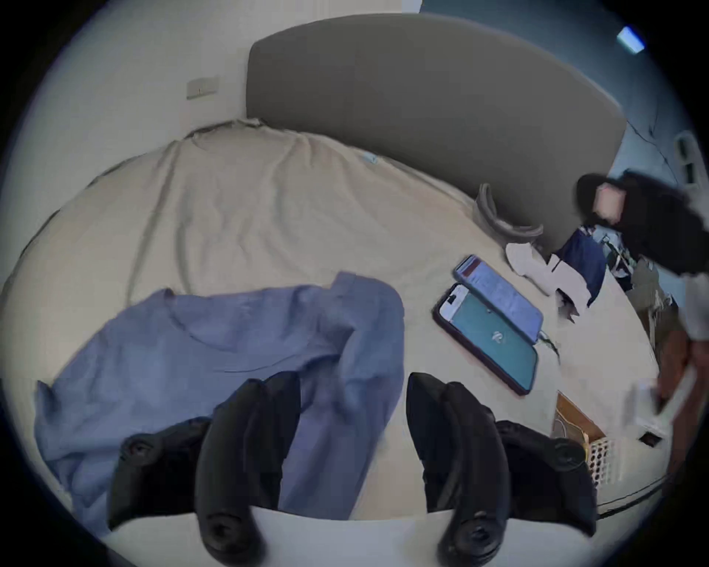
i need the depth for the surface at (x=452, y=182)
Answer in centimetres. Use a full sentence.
Looking through the camera, the surface at (x=452, y=182) is about 48 centimetres away.
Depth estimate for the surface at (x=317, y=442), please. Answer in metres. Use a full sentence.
The distance from the camera to the surface at (x=317, y=442) is 0.12 metres.
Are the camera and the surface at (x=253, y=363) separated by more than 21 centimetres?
Nope.
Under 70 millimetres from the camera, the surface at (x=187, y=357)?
Nope.
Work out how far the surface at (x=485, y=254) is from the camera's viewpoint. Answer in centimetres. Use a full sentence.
The surface at (x=485, y=254) appears at a camera distance of 33 centimetres.
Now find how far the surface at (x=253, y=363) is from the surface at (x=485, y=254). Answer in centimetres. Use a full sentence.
The surface at (x=485, y=254) and the surface at (x=253, y=363) are 39 centimetres apart.
